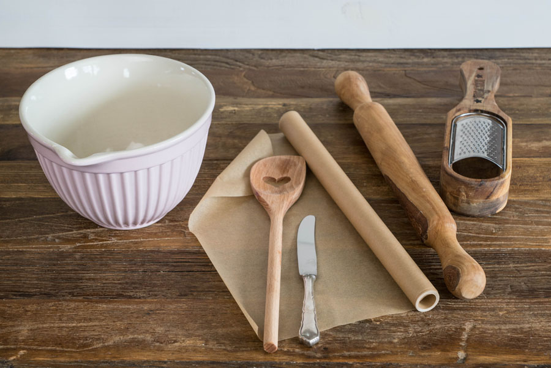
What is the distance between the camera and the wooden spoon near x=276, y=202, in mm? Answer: 1054 millimeters
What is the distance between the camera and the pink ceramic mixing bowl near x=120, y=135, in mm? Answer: 1113 millimeters
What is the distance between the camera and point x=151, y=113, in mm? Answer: 1103 millimeters
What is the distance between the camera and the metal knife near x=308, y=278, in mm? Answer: 966 millimeters
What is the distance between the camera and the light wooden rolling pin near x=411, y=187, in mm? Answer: 1052 millimeters
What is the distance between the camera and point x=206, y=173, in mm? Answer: 1140 millimeters
